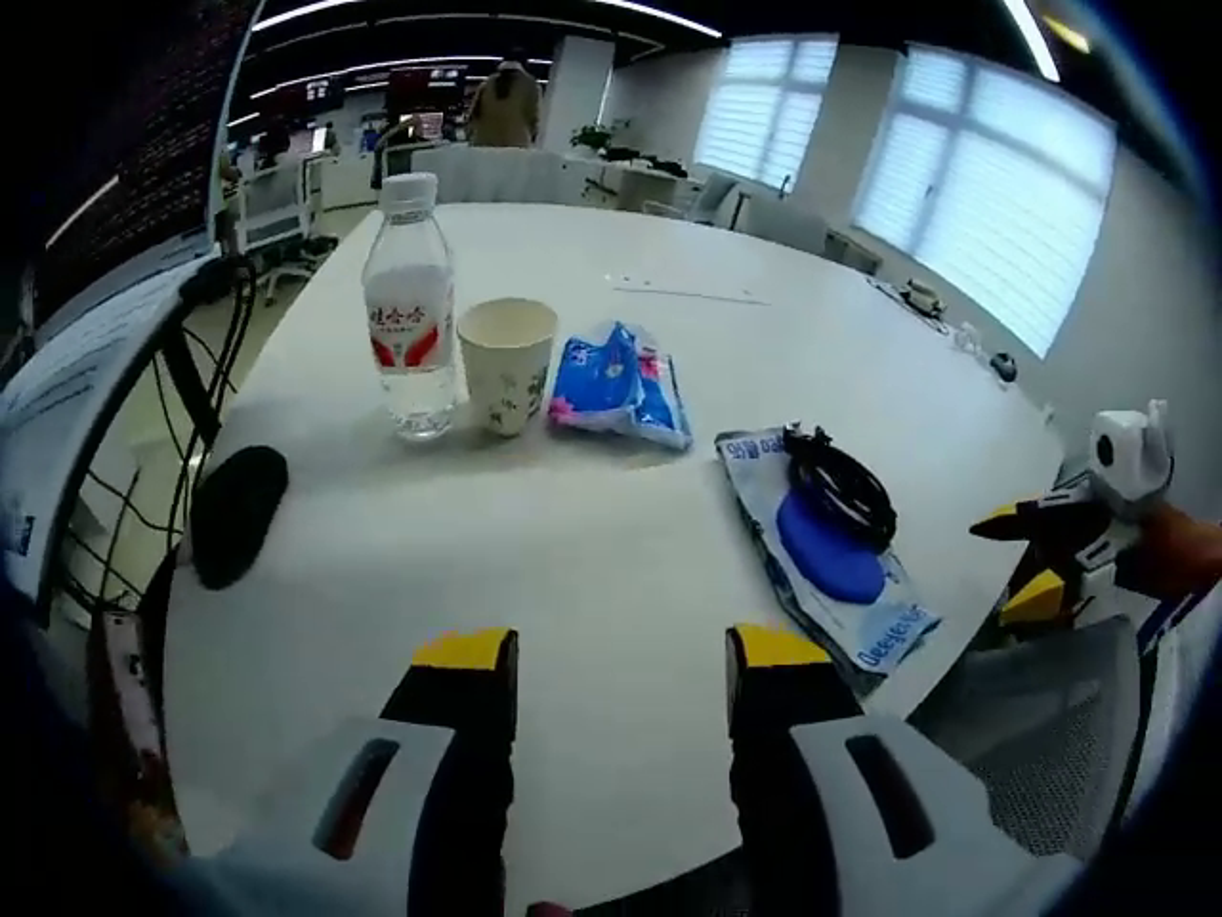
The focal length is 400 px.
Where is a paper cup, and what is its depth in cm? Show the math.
Pixel: (508, 363)
Edge pixels: (464, 367), (547, 367)
Apparent size = 547 − 464 = 83 px
Actual size ≈ 5.2 cm
Distance = focal length × actual size / apparent size = 400 × 5.2 / 83 = 25.1 cm
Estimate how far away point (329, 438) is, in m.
0.239
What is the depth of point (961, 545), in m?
0.300
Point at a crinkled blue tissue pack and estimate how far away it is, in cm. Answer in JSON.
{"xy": [606, 383], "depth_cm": 33.7}
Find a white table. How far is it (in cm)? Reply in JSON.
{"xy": [575, 556], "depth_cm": 22.4}
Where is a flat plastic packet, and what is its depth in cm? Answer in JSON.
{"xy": [827, 556], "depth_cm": 24.5}
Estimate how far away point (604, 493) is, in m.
0.262
